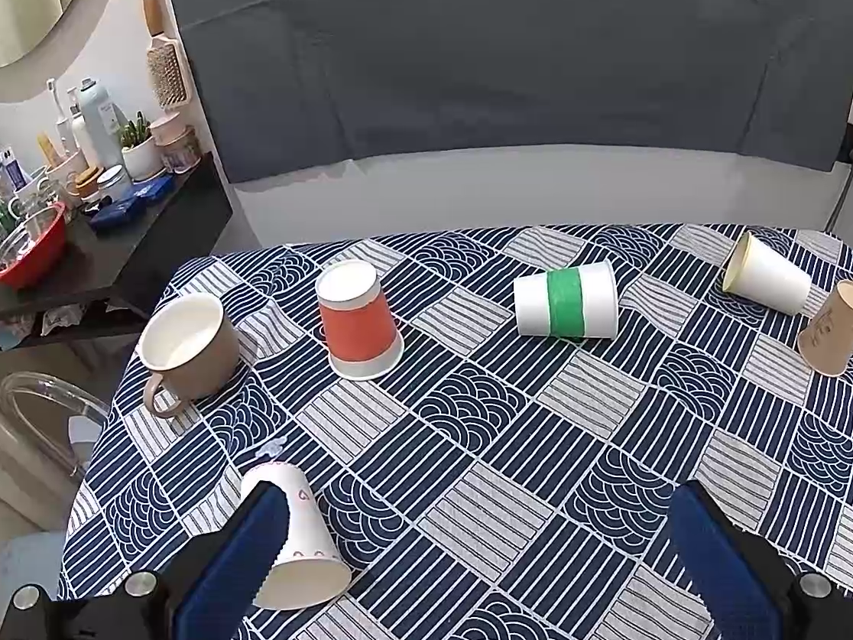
Prompt: Reading this image like a line of English text, which would you reach first, the orange cup at column 364, row 340 or the tan cup at column 190, row 357?
Response: The tan cup

Prompt: To make the centring error on the tan cup at column 190, row 357 worse, should the camera be rotated left or right?
Response: Right

Prompt: If your gaze crosses the photo side to side and lands on the white cup at column 759, row 274 earlier than the orange cup at column 364, row 340, which edge is it heading toward, right or left?
Response: Left

Prompt: To centre the white cup at column 759, row 274 by trimming the frame, which side should I trim, left or right?
Response: Left

